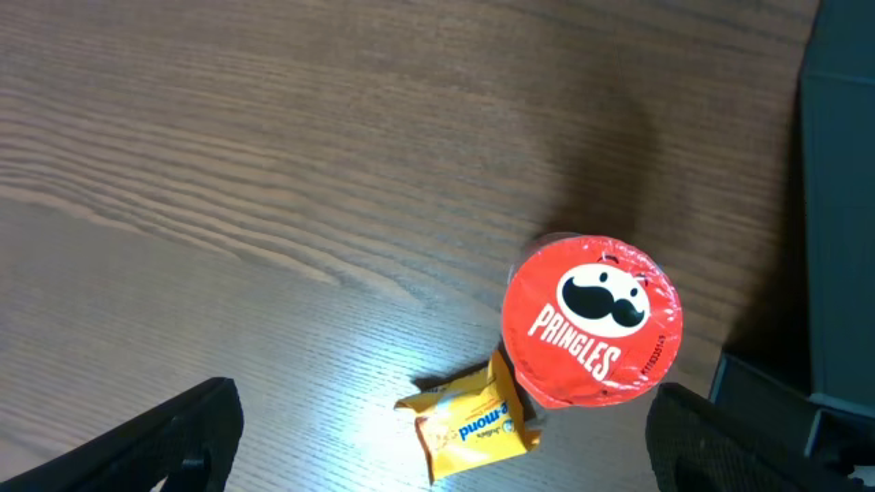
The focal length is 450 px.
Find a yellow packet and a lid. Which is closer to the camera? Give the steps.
Yellow packet: pixel (472, 435), depth ~ 26.3 cm
Lid: pixel (591, 313), depth ~ 18.1 cm
Compare the depths: 18.1 < 26.3
Answer: lid
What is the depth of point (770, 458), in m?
0.063
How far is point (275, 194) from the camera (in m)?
0.307
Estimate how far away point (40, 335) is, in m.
0.346
